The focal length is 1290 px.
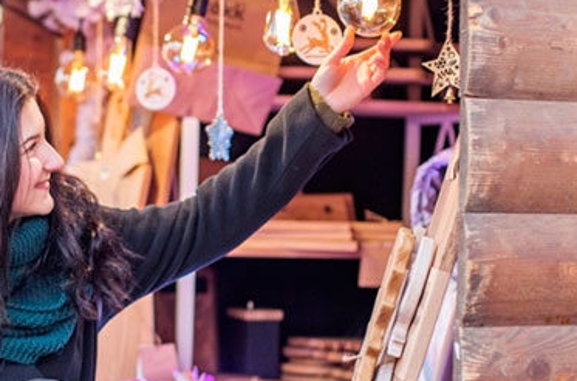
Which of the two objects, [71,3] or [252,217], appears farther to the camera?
[71,3]

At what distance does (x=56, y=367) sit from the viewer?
7.93 ft

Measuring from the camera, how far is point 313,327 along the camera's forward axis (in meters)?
5.51

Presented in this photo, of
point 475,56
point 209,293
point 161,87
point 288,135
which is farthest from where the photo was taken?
point 209,293

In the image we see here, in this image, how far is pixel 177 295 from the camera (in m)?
4.82

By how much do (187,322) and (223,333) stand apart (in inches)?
17.0

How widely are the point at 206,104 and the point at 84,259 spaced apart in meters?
2.10

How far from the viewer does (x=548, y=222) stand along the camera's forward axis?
2.10 metres

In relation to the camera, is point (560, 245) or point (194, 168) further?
point (194, 168)

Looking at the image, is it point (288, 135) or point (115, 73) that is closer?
point (288, 135)

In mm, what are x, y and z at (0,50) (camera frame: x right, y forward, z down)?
(-1208, 5361, -589)

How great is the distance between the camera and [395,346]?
2508 millimetres

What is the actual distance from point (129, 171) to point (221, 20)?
815 mm

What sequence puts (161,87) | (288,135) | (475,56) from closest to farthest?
(475,56) → (288,135) → (161,87)

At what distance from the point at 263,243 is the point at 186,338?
0.46 meters

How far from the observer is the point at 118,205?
464cm

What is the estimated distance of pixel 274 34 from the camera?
129 inches

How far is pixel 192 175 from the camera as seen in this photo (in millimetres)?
4678

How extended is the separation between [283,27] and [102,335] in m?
1.74

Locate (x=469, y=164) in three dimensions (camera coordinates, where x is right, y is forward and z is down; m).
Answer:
(0.28, 2.05, -0.04)

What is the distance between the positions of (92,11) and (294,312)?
1.53 m

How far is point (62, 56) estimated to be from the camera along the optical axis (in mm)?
4996

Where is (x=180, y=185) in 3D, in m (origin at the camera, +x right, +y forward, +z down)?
(-0.40, 4.73, -0.02)
